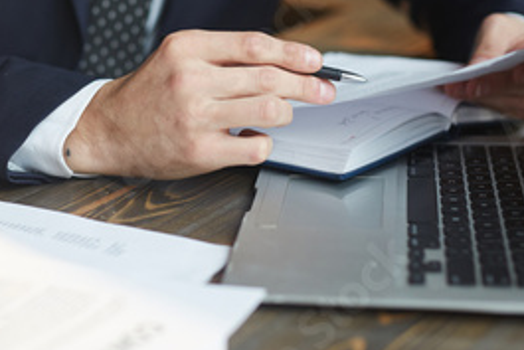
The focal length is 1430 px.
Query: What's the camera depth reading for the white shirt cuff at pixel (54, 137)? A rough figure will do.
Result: 94 cm.
